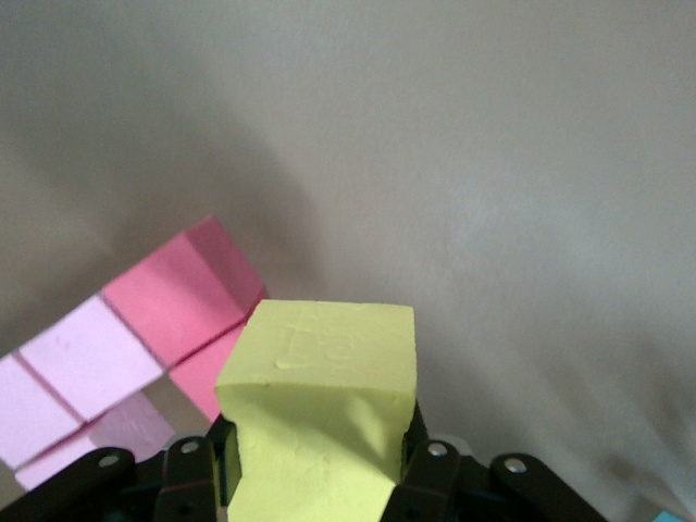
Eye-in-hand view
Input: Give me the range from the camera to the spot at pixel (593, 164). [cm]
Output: Looks like 28.2 cm.
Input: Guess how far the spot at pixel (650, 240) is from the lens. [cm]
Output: Approximately 29.9 cm.
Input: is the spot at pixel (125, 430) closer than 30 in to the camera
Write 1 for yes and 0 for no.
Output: 1
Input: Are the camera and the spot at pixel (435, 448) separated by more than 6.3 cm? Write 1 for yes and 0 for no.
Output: 1
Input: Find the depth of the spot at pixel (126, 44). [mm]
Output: 253 mm from the camera.
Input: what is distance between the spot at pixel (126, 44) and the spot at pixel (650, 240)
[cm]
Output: Around 37.3 cm.
